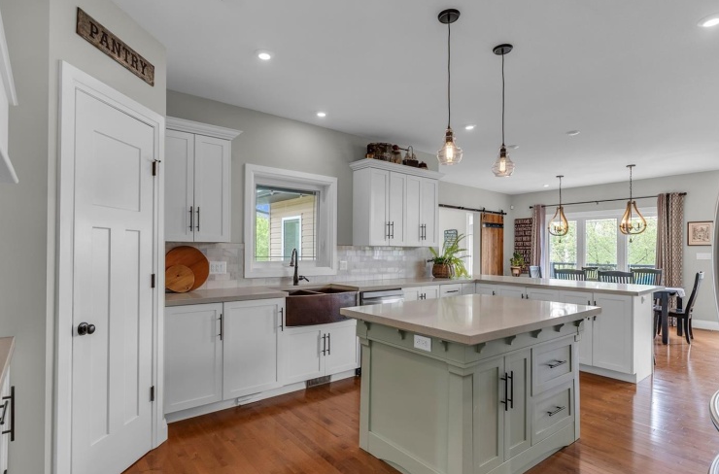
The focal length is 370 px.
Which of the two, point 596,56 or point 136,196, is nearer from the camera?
point 136,196

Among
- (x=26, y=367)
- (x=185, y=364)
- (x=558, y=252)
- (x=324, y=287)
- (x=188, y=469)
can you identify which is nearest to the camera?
(x=26, y=367)

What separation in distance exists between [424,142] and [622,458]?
389 centimetres

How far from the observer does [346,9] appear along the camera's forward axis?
89.7 inches

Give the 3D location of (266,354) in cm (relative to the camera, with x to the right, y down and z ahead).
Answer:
(-79, 99, 308)

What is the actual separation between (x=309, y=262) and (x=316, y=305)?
3.20 ft

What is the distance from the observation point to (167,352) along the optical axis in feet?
8.46

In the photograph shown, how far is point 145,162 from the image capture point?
229 cm

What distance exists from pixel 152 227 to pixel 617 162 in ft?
21.5

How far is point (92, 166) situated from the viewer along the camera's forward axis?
191cm

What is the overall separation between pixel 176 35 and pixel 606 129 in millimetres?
4495

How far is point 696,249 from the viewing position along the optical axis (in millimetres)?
6738

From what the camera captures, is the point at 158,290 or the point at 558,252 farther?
the point at 558,252

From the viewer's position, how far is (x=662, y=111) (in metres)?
3.89

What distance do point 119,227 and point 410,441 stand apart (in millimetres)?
2039

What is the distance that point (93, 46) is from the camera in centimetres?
196

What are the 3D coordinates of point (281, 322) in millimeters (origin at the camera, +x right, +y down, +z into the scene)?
(-682, 747, 3173)

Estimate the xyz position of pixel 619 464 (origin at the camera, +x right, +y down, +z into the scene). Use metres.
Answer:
(1.56, 1.37, 2.27)

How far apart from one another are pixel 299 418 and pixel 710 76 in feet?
13.8

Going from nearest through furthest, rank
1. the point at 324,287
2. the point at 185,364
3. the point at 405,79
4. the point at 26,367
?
the point at 26,367, the point at 185,364, the point at 405,79, the point at 324,287

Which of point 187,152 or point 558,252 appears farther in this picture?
point 558,252

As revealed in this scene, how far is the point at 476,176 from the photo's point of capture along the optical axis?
23.2 ft

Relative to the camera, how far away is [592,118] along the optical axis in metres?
4.12
